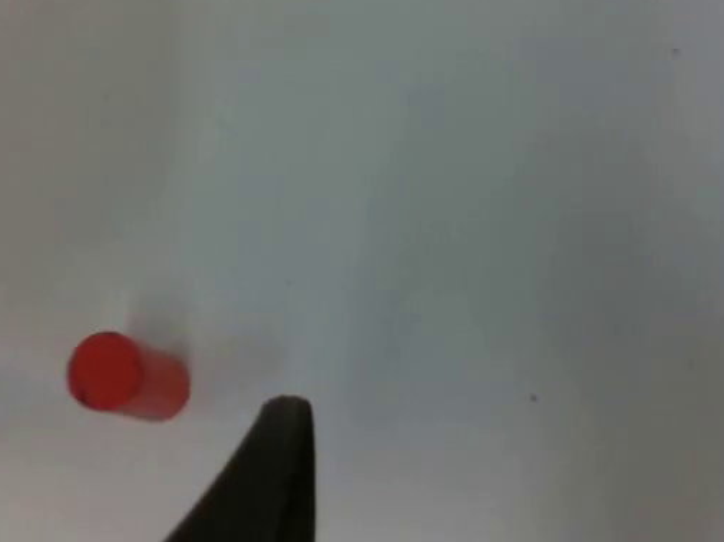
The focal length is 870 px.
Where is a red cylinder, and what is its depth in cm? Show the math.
Location: (118, 376)
Edge pixels: (122, 413), (135, 341)
Size in pixels = √((135 - 122)² + (413 - 341)²) = 73 px
True size ≈ 2.7 cm
Distance = focal length × true size / size in pixels = 870 × 2.7 / 73 = 32.2 cm
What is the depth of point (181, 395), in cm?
35.7
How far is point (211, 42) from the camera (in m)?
0.437
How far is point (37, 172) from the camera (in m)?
0.424
